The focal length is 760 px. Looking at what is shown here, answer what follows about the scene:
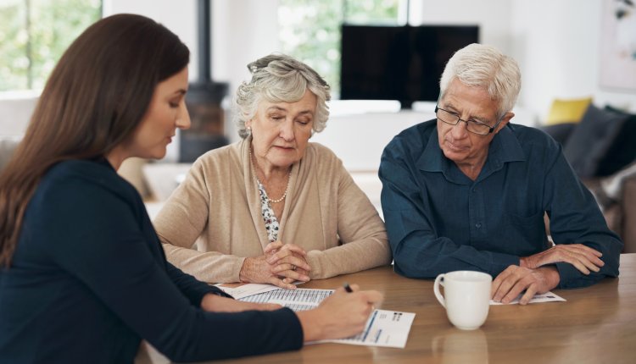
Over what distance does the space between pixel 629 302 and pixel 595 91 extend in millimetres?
4549

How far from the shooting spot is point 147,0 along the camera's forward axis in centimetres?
712

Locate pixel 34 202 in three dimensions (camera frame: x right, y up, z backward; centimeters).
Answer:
(-43, -3, -114)

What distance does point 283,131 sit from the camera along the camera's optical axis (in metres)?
2.09

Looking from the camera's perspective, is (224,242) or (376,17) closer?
(224,242)

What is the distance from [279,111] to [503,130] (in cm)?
63

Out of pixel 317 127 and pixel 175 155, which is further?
pixel 175 155

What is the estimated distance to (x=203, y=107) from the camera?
23.5ft

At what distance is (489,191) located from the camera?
6.70 feet

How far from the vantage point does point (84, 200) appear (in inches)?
44.2

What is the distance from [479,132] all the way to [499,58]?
0.65ft

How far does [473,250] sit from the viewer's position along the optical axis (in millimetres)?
1841

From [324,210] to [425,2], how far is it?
5648 millimetres

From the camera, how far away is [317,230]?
2156 mm

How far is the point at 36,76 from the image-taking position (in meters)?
7.18

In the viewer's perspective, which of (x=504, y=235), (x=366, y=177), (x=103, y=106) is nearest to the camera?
(x=103, y=106)

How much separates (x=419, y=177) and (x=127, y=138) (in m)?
1.00

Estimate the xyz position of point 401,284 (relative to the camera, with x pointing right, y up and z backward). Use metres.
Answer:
(0.19, -0.24, -1.76)

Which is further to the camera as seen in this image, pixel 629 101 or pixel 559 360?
pixel 629 101

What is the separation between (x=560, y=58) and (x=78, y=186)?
5.91 m

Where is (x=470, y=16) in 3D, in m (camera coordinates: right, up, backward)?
(1.50, 1.64, -7.47)

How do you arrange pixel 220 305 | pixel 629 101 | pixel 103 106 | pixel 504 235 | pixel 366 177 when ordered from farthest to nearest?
1. pixel 366 177
2. pixel 629 101
3. pixel 504 235
4. pixel 220 305
5. pixel 103 106

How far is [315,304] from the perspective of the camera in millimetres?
1571
